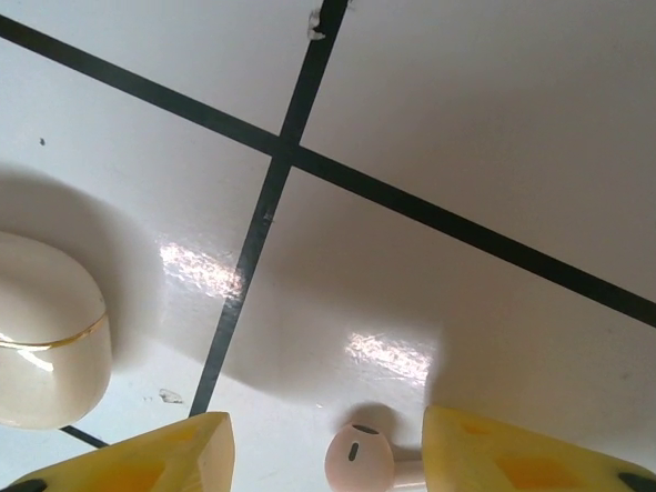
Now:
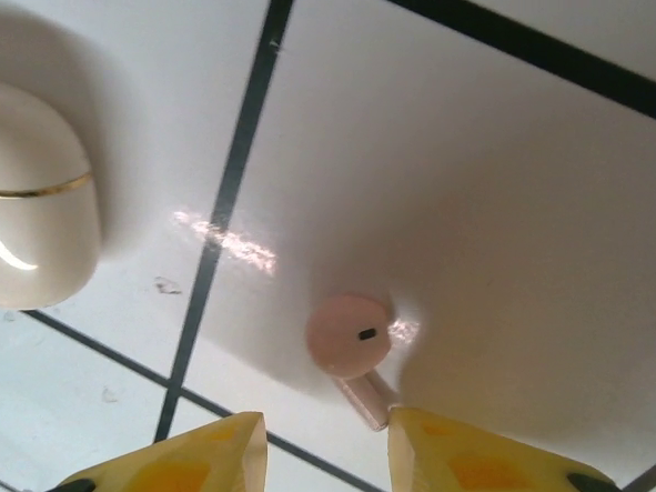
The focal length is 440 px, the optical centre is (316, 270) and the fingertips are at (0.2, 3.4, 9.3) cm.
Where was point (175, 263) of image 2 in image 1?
[178, 378]
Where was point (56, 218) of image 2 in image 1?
[77, 357]
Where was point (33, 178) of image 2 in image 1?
[60, 329]
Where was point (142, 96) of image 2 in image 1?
[153, 247]
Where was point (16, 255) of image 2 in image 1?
[40, 392]
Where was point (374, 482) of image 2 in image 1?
out of view
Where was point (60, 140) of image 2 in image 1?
[82, 291]
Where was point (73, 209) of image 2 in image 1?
[92, 346]
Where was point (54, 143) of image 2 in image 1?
[77, 296]
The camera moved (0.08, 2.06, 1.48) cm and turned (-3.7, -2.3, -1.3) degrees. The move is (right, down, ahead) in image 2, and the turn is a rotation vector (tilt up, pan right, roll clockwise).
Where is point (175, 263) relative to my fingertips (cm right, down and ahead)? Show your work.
Match in image 1: (178, 378)
Lens distortion: small
With the camera's turn undone = (178, 378) rotated by (3.7, 2.3, 1.3) degrees = (197, 344)
Disparity in y = 344 - 263 = 81 px
Pixels from centre = 344 - 270 = 74 px
Depth = (focal length × move down - pixels from centre × move ahead) / disparity = (440 × 2.06 - 74 × 1.48) / 81 = (906.4 - 109.52) / 81 = 796.88 / 81 = 9.8 cm
Right of the camera = (x - centre x) × depth / focal length = (175 - 316) × 9.8 / 440 = -3.1 cm
Down from the camera = (y - centre y) × depth / focal length = (263 - 270) × 9.8 / 440 = -0.2 cm
Offset = (right, down, depth) - fingertips = (-3.1, -0.2, 9.8) - (0.2, 3.4, 9.3) = (-3.3, -3.6, 0.5) cm
Between the fingers? no
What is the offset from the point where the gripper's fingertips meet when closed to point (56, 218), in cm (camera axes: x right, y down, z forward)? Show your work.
Match in image 1: (77, 357)
Lens distortion: small
With the camera's turn undone = (77, 357) rotated by (3.7, 2.3, 1.3) degrees = (100, 321)
Disparity in y = 321 - 218 = 103 px
Pixels from centre = 321 - 270 = 51 px
Depth = (focal length × move down - pixels from centre × move ahead) / disparity = (440 × 2.06 - 51 × 1.48) / 103 = (906.4 - 75.48) / 103 = 830.92 / 103 = 8.1 cm
Right of the camera = (x - centre x) × depth / focal length = (56 - 316) × 8.1 / 440 = -4.8 cm
Down from the camera = (y - centre y) × depth / focal length = (218 - 270) × 8.1 / 440 = -1.0 cm
Offset = (right, down, depth) - fingertips = (-4.8, -1.0, 8.1) - (0.2, 3.4, 9.3) = (-5.0, -4.4, -1.2) cm
Between the fingers? no
